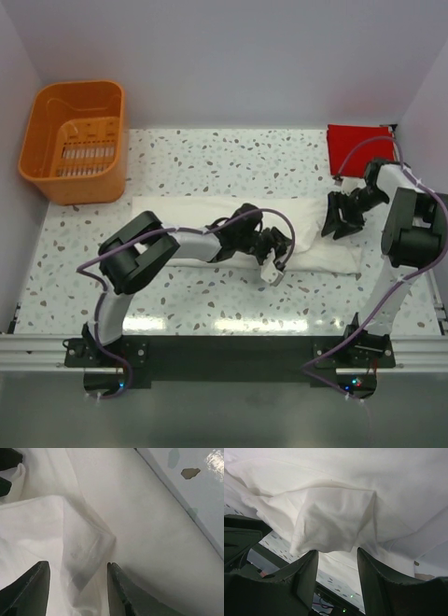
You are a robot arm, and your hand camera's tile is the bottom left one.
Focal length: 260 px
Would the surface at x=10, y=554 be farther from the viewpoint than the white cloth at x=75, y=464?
Yes
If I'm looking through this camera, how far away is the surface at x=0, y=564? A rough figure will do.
Roughly 29 cm from the viewpoint.
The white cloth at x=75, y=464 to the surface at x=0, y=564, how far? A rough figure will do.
About 18 cm, straight-line.
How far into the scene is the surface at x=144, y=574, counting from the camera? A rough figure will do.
14 cm from the camera.
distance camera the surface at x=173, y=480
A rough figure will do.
Around 15 cm.
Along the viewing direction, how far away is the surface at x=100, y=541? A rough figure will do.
The depth is 15 cm.
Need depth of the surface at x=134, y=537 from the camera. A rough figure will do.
15 cm or so.
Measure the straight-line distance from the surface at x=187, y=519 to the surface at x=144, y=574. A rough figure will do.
Just about 4 cm.
